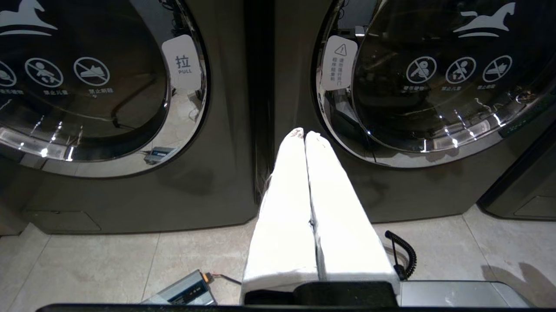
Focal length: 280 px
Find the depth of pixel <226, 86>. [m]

0.530 m.

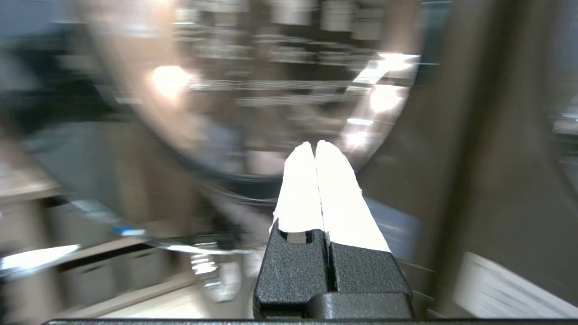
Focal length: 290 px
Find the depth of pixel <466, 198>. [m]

0.432 m.

